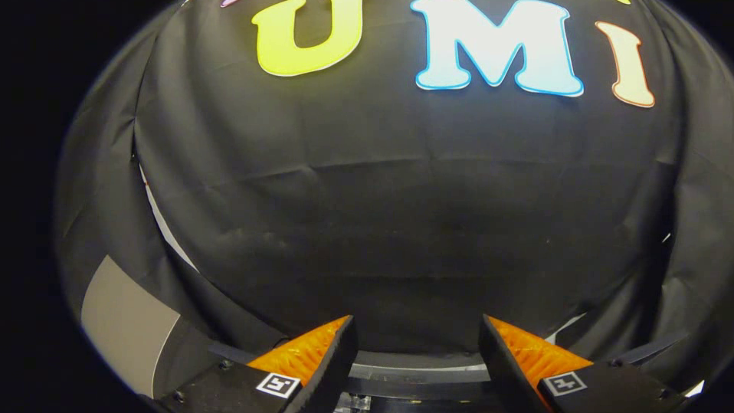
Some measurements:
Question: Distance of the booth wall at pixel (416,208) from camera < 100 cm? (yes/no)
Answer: Yes.

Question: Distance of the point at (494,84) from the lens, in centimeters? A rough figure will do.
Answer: It's about 42 cm away.

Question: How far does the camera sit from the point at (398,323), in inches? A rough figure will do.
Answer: Around 32 in.

